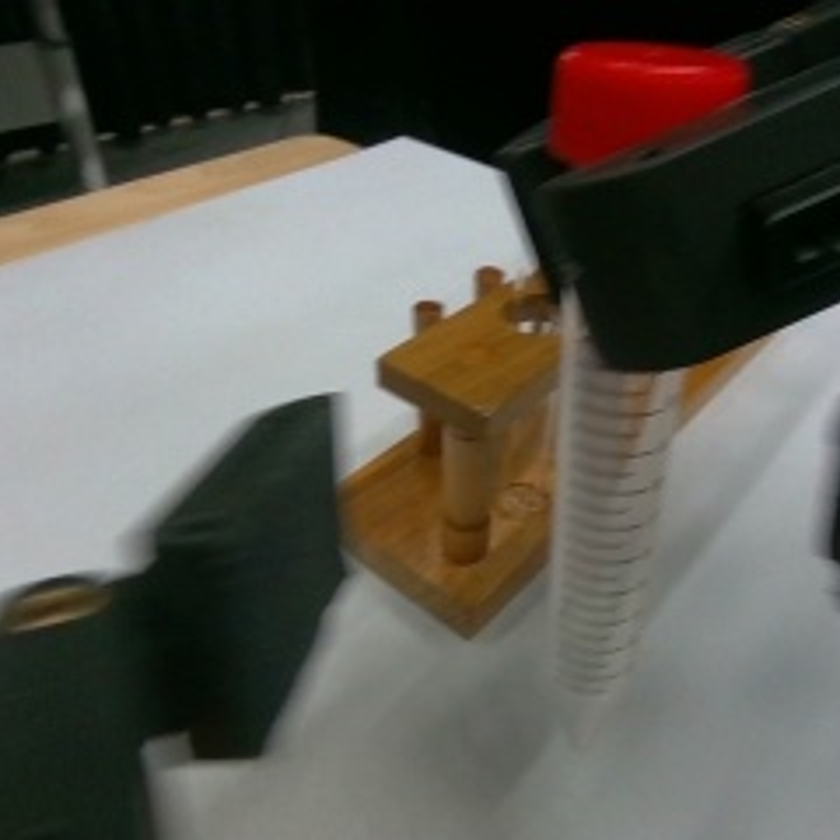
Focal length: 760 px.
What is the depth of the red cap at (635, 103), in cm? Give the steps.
Physical size ≈ 1.6 cm
Endpoints: (554, 103), (726, 103)
Apparent size = 726 - 554 = 172 px
Depth = focal length * physical size / apparent size = 760 * 1.6 / 172 = 7.1 cm
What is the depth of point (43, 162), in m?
1.945
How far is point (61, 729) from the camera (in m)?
0.062
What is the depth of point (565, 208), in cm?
6.5
